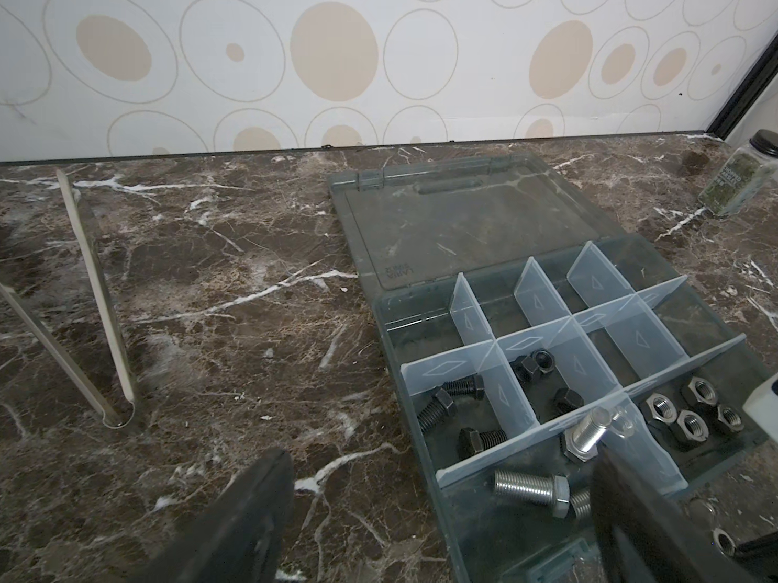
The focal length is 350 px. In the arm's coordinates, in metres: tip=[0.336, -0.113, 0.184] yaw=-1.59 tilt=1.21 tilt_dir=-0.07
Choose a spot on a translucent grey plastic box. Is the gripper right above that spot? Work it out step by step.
Translucent grey plastic box: pixel (498, 270)
Spot straight below the gripper: (398, 552)
Error right in the image ≈ 0.074 m
Error up in the image ≈ 0.189 m
Image right, in the arm's axes = (cos(yaw), sin(yaw)) = (cos(-1.59), sin(-1.59)) = (-0.019, -1.000)
Image up, in the arm's axes = (-sin(yaw), cos(yaw)) = (1.000, -0.019)
Move = error right * image right + error up * image up = 0.074 * (-0.019, -1.000) + 0.189 * (1.000, -0.019) = (0.188, -0.078) m
New position = tip + move = (0.336, -0.113) + (0.188, -0.078) = (0.524, -0.191) m
Distance to move = sqrt(0.188^2 + (-0.078)^2) = 0.204 m
Lined up (within 0.02 m)? 0.204 >= 0.02, so no
